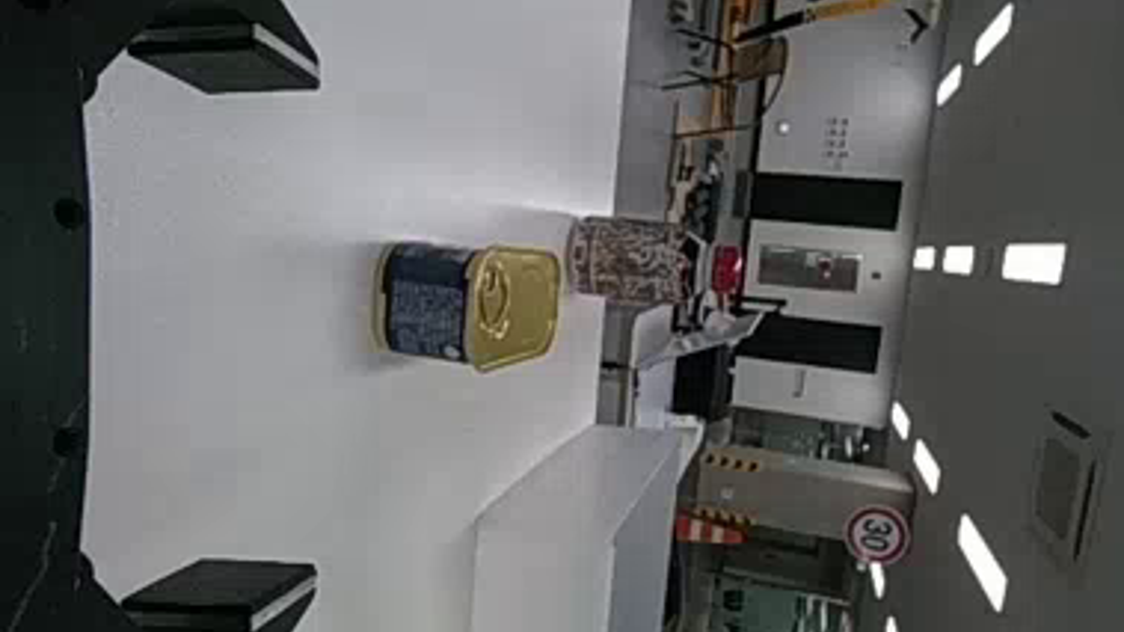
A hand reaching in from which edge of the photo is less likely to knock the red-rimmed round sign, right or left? left
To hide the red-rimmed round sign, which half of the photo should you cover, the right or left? right
